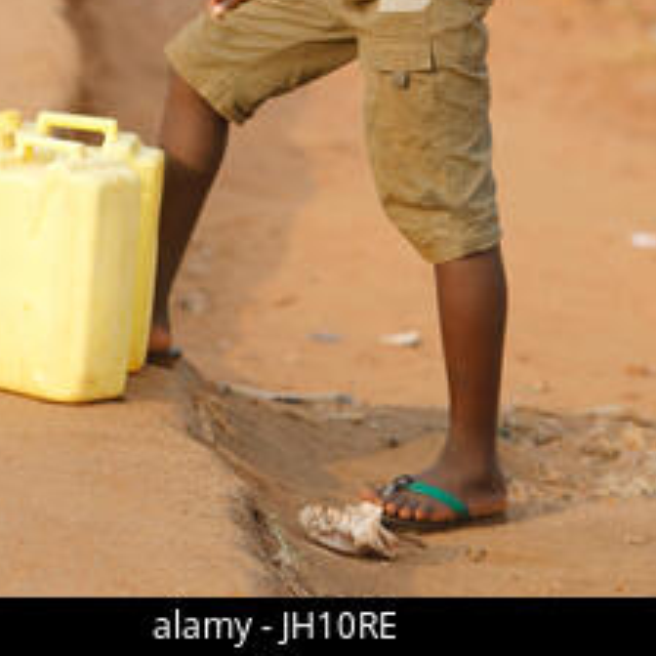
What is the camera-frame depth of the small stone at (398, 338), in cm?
1053.9
